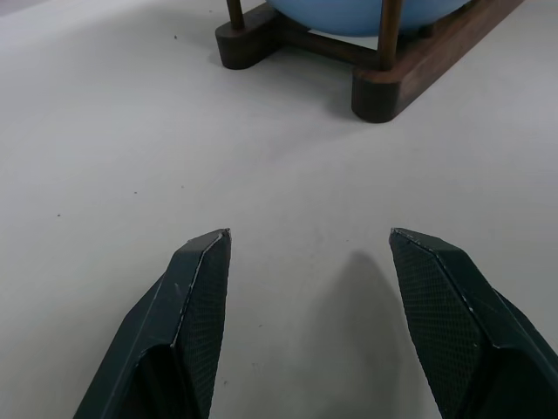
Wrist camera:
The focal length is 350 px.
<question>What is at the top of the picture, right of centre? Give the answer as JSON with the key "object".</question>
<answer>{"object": "dark brown wooden stand with a rounded blue object in it"}</answer>
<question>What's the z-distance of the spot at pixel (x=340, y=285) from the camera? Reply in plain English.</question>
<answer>Roughly 4.2 inches from the viewpoint.</answer>
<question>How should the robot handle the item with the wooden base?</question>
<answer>Grip it gently by a solid wooden part and keep it upright so that the rounded blue piece doesn't shift or fall.</answer>
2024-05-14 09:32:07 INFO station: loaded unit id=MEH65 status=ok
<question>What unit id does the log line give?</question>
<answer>The log line gives the unit id as MEH65.</answer>
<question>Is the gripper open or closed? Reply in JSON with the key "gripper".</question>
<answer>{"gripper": "open"}</answer>
